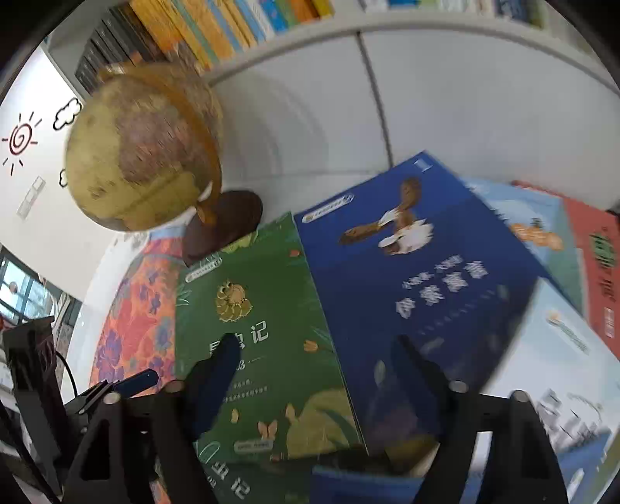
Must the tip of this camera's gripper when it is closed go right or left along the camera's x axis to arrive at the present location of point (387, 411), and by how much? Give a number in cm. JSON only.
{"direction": "right", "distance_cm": 4.4}

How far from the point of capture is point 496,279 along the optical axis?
129mm

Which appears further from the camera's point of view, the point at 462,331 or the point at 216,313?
the point at 216,313

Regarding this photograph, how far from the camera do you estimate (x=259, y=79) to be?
0.169m

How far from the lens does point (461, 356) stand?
117 millimetres

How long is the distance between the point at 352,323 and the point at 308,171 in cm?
19.7

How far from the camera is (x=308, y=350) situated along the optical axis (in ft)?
0.539

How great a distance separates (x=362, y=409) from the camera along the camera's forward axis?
0.129 m

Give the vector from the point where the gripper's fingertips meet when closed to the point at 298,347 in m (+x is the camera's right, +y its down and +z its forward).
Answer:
(-0.012, 0.017, 0.038)

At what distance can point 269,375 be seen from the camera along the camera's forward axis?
0.164 m

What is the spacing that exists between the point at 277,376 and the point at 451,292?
0.443ft

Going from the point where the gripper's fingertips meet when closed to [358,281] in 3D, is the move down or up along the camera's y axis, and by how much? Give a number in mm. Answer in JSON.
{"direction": "up", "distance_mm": 30}

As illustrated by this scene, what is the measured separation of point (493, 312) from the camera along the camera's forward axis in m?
0.120

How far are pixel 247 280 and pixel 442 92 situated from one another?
0.242 meters

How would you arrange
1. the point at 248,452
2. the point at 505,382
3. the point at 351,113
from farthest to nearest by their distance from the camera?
the point at 351,113 > the point at 248,452 > the point at 505,382

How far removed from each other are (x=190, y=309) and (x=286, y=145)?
0.211m

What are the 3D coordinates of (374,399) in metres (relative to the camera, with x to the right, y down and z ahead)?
(0.037, 0.077, 0.128)

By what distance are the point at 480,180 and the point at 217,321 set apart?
294mm

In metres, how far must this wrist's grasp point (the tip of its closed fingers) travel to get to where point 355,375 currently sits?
0.040

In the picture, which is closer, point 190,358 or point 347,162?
point 190,358

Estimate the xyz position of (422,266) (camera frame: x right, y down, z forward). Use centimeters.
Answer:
(7.8, -0.5, 16.0)

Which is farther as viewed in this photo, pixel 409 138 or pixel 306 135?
pixel 306 135

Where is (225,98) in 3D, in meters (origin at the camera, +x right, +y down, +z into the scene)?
(-0.095, -0.189, 0.195)

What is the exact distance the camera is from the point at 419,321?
0.141m

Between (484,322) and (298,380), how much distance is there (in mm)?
131

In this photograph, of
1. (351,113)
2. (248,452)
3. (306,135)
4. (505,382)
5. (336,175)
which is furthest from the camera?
(336,175)

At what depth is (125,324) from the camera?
0.953 feet
